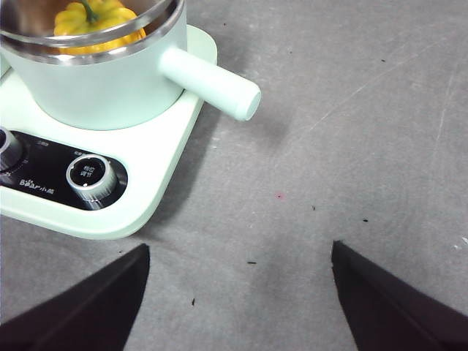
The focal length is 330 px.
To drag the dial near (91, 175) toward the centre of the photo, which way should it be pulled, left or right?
right
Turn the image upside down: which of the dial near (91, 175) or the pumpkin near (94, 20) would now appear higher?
the dial
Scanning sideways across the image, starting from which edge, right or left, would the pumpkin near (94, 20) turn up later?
right
